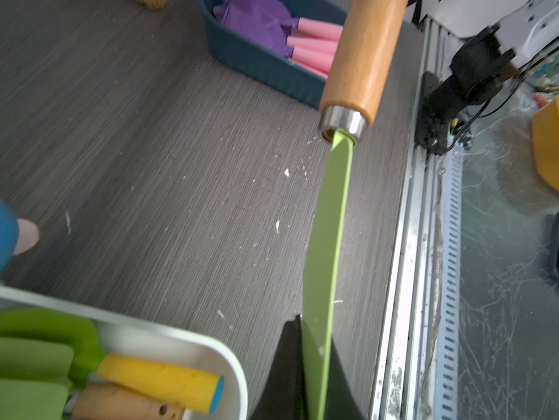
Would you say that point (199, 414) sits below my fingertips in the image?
yes
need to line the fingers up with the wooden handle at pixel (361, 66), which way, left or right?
right
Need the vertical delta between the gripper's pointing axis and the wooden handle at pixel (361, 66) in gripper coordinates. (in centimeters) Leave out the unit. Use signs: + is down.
-9.1
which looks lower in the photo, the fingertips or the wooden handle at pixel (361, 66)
the fingertips
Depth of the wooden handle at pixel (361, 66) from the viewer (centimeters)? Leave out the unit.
8.4
